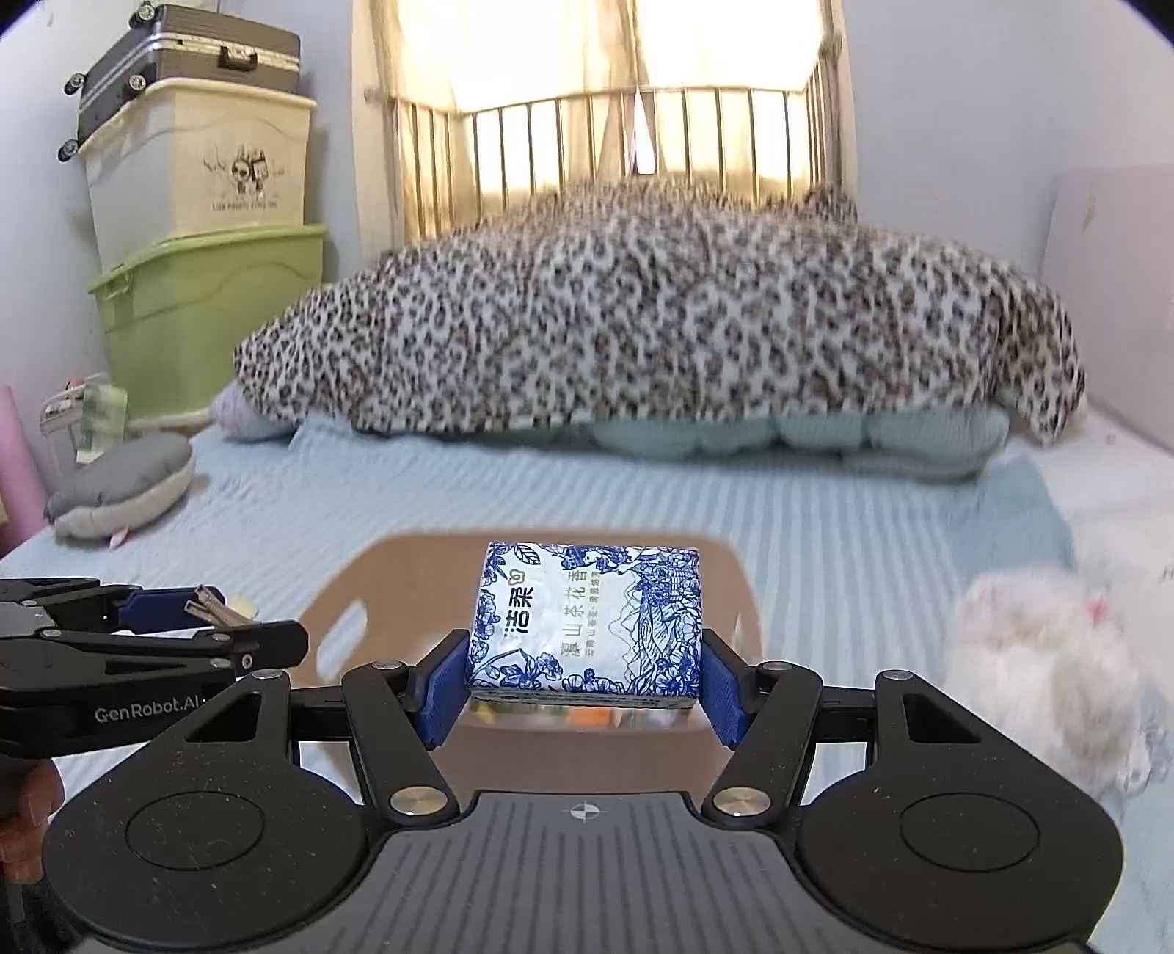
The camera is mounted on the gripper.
To pick up the tissue pack, how wide is it across (centimeters)? No need to be exact. Write numbers in words. Five centimetres.
What's the camera's distance to the tissue pack (centimeters)? No need to be exact. Write numbers in words. Thirteen centimetres.
